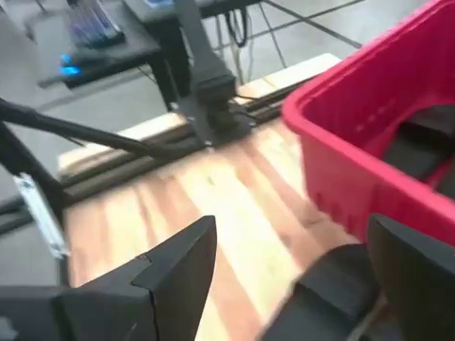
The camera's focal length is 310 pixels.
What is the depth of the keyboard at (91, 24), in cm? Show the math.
Actual size: about 14.3 cm
Opposite edges: (69, 32), (111, 18)
Size in the image = sqrt((111 - 69)^2 + (32 - 18)^2) = 44 px
Distance = focal length * actual size / size in the image = 310 * 14.3 / 44 = 100.8 cm
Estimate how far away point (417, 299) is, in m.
0.078
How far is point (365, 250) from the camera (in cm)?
44.2
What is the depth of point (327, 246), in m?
0.486
